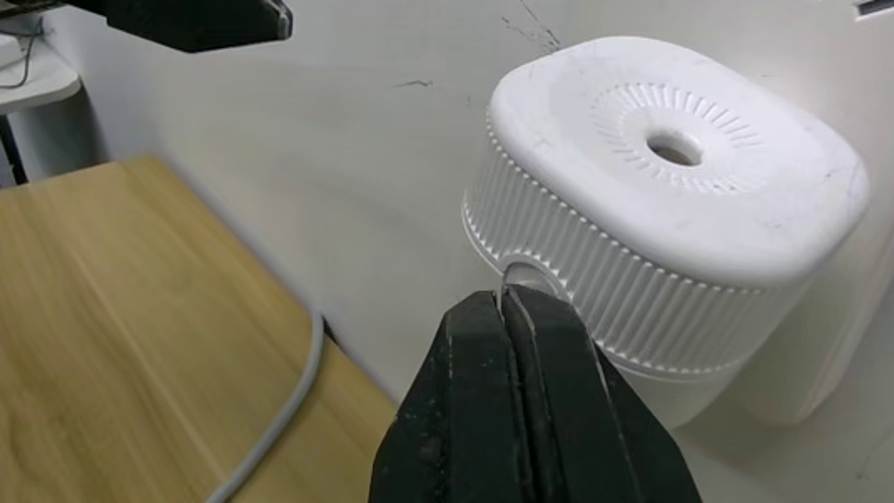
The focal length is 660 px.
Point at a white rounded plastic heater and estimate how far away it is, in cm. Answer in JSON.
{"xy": [674, 199], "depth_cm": 10.0}
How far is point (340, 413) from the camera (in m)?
0.359
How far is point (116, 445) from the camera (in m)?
0.329
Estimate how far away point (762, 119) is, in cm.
11.8
